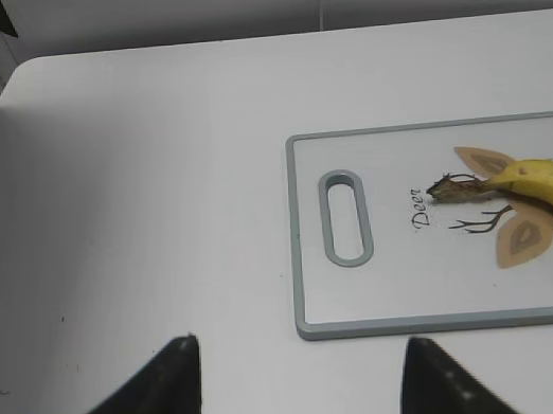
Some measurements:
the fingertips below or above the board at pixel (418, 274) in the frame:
below
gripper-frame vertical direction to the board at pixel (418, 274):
down
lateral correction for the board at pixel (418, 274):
right
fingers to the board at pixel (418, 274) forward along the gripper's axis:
0.27 m
